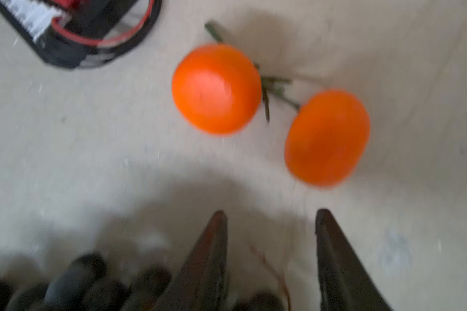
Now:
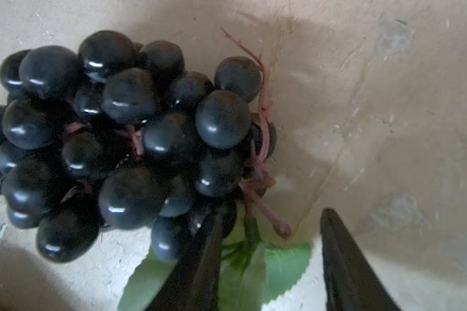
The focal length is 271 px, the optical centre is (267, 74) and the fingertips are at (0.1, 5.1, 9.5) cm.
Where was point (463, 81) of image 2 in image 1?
[450, 303]
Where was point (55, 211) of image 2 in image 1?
out of view
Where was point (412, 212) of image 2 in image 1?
out of view
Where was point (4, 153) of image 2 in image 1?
out of view
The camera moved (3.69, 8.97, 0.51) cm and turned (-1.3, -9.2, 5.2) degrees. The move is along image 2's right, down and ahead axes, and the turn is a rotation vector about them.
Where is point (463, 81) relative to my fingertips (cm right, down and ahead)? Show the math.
Match in image 1: (450, 303)
Lens distortion: small
Corrected for the turn = (450, 303) rotated by (1.3, 9.2, -5.2) degrees = (541, 303)
Parallax in y = 303 − 81 = 222 px
Pixels from centre = 303 − 74 = 229 px
Depth = (focal length × move down − pixels from centre × move ahead) / parallax = (271 × 8.97 − 229 × 0.51) / 222 = (2430.87 − 116.79) / 222 = 2314.08 / 222 = 10.4 cm
Right of the camera = (x − centre x) × depth / focal length = (463 − 267) × 10.4 / 271 = 7.5 cm
Down from the camera = (y − centre y) × depth / focal length = (81 − 74) × 10.4 / 271 = 0.3 cm
From the fingertips = (right, down, depth) − fingertips = (7.5, 0.3, 10.4) − (0.1, 5.1, 9.5) = (7.4, -4.8, 0.9) cm
Between the fingers? no
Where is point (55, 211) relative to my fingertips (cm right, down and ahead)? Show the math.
Match in image 1: out of view, so can't triangulate
Depth ≈ 8.9 cm
Right of the camera ≈ -7.0 cm
Down from the camera ≈ 4.2 cm
From the fingertips = (right, down, depth) − fingertips = (-7.0, 4.2, 8.9) − (0.1, 5.1, 9.5) = (-7.1, -0.9, -0.6) cm
Between the fingers? no
